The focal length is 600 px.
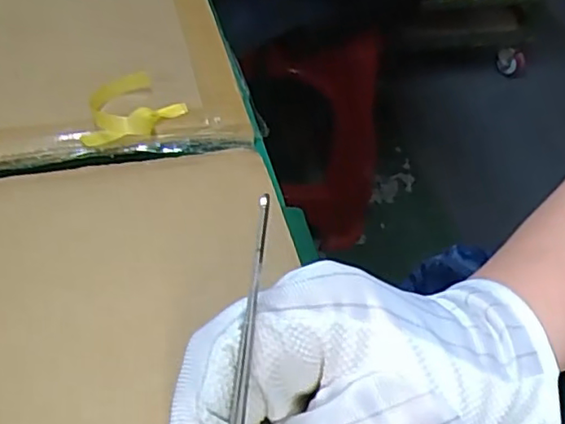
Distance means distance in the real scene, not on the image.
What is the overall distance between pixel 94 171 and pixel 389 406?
0.19 m

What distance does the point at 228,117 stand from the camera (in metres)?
0.32

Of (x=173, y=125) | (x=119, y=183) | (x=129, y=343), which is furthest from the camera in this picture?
(x=173, y=125)

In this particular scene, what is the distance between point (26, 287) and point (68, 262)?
0.02m

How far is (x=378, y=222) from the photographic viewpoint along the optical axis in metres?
1.18

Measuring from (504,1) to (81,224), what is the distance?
135.5cm

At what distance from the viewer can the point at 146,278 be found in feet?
0.83

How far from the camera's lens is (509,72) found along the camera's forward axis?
1.51m

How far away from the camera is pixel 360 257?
113.2cm

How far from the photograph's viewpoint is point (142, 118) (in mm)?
307

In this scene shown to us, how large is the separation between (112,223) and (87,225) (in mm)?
11

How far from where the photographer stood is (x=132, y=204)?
278 millimetres

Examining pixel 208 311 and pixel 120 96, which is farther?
pixel 120 96

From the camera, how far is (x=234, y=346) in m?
0.15

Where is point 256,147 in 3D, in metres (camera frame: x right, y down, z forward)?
(-0.013, -0.034, 0.316)

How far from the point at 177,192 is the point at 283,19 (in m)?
0.56

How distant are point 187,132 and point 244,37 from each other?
543 mm

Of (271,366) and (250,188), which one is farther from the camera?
(250,188)

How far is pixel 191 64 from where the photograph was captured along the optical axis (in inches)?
13.47

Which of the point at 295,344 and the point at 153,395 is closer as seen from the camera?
the point at 295,344

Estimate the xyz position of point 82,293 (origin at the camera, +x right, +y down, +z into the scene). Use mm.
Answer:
(-81, 33, 244)

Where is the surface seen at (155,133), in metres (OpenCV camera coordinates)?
(-0.065, -0.040, 0.307)

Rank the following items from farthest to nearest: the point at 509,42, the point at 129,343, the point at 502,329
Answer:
1. the point at 509,42
2. the point at 129,343
3. the point at 502,329
